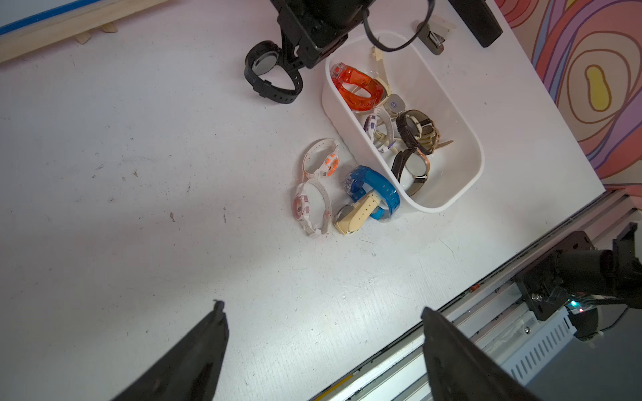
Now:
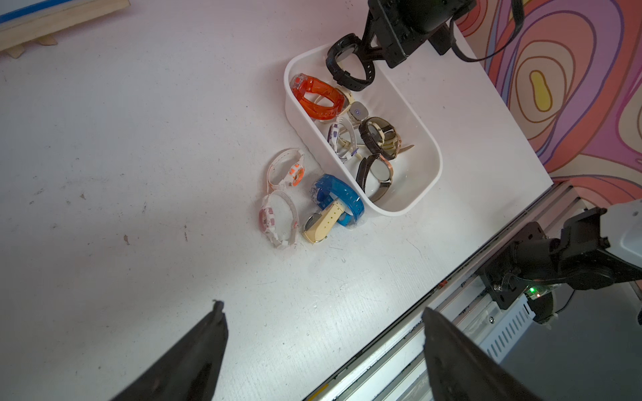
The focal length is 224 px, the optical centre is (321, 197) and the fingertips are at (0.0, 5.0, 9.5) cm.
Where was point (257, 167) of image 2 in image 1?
[293, 155]
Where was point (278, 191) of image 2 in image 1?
[313, 180]
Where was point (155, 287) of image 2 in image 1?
[196, 263]
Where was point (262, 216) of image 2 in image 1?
[296, 203]
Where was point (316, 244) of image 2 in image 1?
[347, 236]
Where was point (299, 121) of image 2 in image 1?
[336, 111]
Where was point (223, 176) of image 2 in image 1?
[260, 163]
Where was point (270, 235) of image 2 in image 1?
[304, 223]
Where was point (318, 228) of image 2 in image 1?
[352, 219]
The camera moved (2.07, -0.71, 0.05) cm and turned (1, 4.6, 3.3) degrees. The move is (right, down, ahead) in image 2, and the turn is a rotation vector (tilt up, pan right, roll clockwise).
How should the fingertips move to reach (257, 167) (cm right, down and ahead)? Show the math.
Match in image 1: (293, 155)
Lens distortion: small
With the camera's turn undone = (293, 155) rotated by (-1, -4.6, -3.3) degrees = (272, 161)
Shift in x = 272 − 257 = 15 px
Pixels from centre = 272 − 321 = -49 px
Depth = (focal length × move right − pixels from centre × move ahead) ÷ shift = (224 × 2.07 − (-49) × 0.05) ÷ 15 = (463.68 − (-2.45)) ÷ 15 = 466.13 ÷ 15 = 31.1 cm
Right of the camera ≈ -8.8 cm
Down from the camera ≈ -3.9 cm
From the fingertips = (right, down, depth) − fingertips = (-8.8, -3.9, 31.1) − (0.0, 5.0, 9.5) = (-8.8, -8.9, 21.6) cm
Would closing now pinch that exact spot? no
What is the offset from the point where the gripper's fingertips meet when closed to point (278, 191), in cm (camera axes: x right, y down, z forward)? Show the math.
Match in image 1: (313, 180)
Lens distortion: small
With the camera's turn undone = (313, 180) rotated by (-1, -4.6, -3.3) degrees = (294, 185)
Shift in x = 294 − 278 = 16 px
Pixels from centre = 294 − 321 = -27 px
Depth = (focal length × move right − pixels from centre × move ahead) ÷ shift = (224 × 2.07 − (-27) × 0.05) ÷ 16 = (463.68 − (-1.35)) ÷ 16 = 465.03 ÷ 16 = 29.1 cm
Right of the camera = (x − centre x) × depth ÷ focal length = (278 − 321) × 29.1 ÷ 224 = -5.6 cm
Down from the camera = (y − centre y) × depth ÷ focal length = (191 − 197) × 29.1 ÷ 224 = -0.8 cm
From the fingertips = (right, down, depth) − fingertips = (-5.6, -0.8, 29.1) − (0.0, 5.0, 9.5) = (-5.6, -5.8, 19.6) cm
Would closing now pinch that exact spot? no
